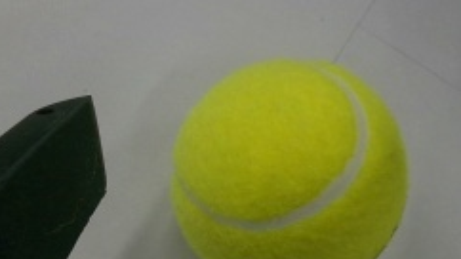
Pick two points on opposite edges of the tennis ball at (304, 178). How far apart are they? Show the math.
Actual size ~ 5.9 cm
Opposite edges: (174, 178), (406, 178)
Size in the image = 406 - 174 = 232 px
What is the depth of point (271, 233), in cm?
9.2
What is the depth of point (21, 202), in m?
0.07
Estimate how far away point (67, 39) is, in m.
0.16
